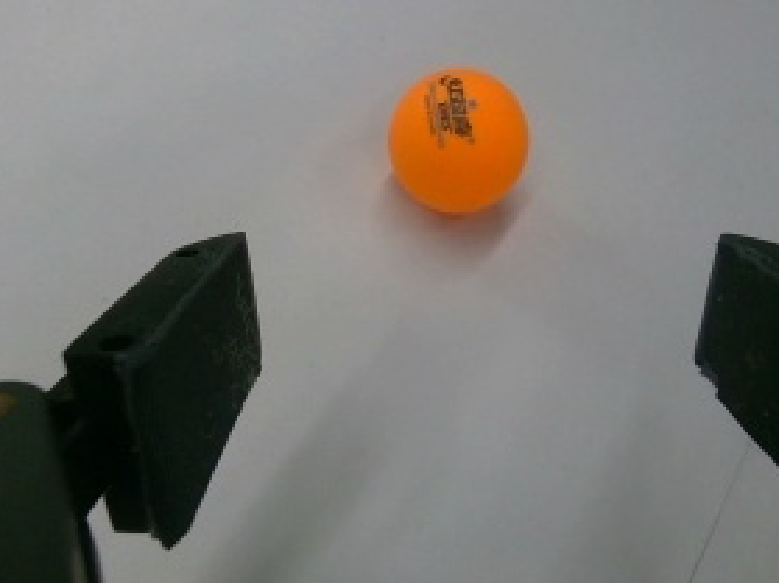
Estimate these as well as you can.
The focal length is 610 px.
What would you say the width of the orange ball is in millimetres? Format: JSON Answer: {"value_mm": 37}
What distance is the orange ball from the camera at in millimetres? Format: JSON Answer: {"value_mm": 156}
